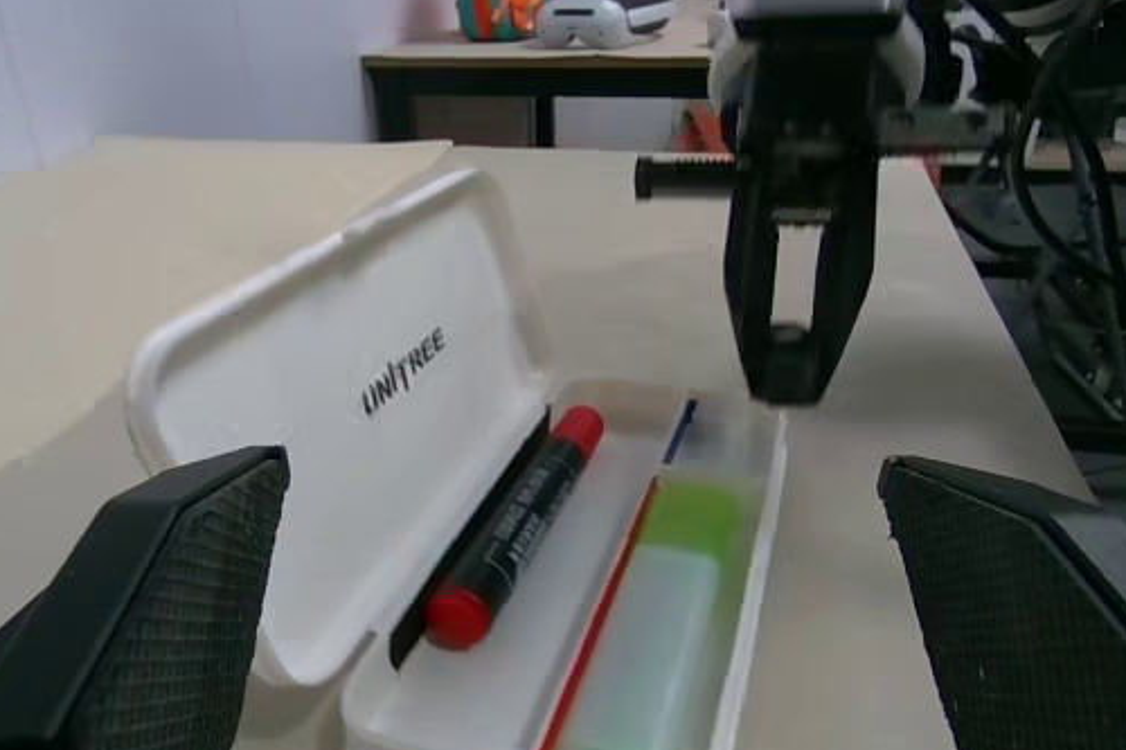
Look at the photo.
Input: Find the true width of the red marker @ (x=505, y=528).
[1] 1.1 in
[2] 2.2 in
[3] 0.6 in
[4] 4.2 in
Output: 3
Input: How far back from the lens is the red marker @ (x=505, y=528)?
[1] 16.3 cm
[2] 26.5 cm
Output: 2
